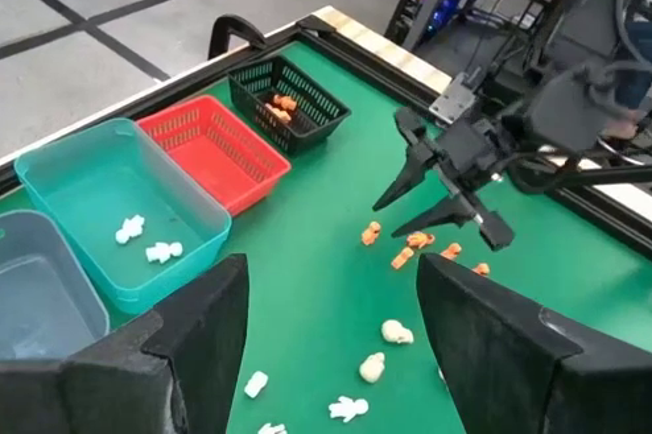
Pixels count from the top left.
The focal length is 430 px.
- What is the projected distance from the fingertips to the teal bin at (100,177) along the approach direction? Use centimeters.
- approx. 36 cm
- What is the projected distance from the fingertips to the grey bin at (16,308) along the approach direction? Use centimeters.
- approx. 22 cm
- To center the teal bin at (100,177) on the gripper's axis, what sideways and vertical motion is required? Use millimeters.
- left by 230 mm, then down by 84 mm
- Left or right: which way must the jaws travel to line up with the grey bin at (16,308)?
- left
